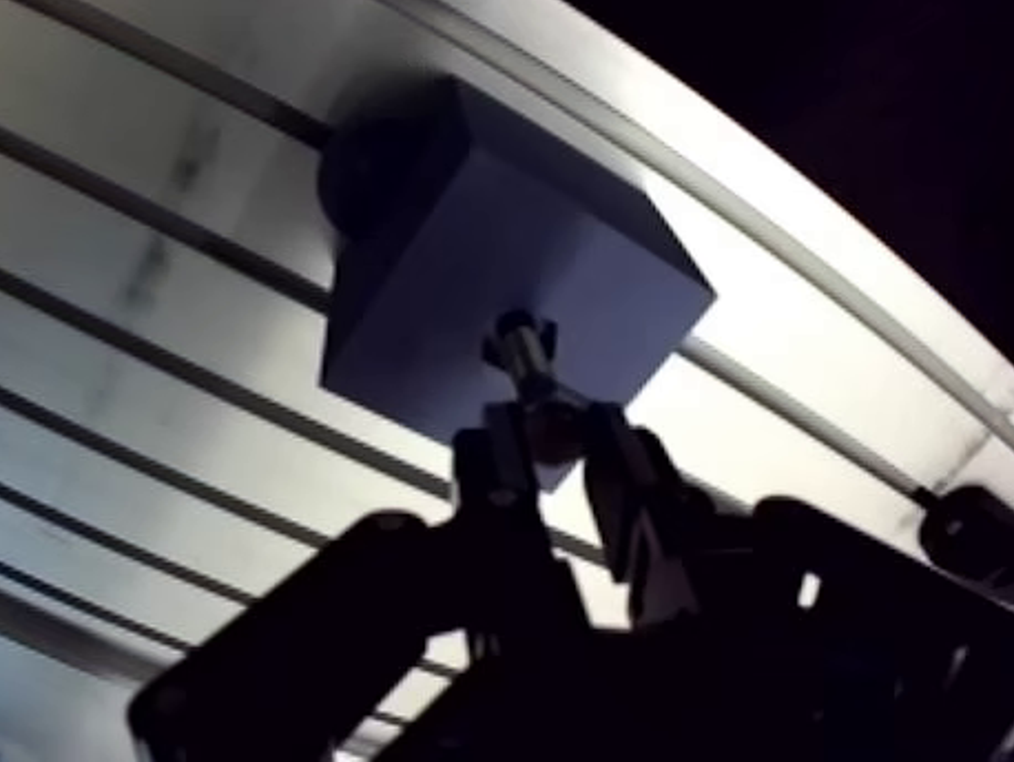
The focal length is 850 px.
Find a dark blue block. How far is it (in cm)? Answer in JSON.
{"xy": [492, 224], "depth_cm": 19.4}
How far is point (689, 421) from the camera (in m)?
0.312
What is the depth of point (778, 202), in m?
0.264
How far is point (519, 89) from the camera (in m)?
0.246
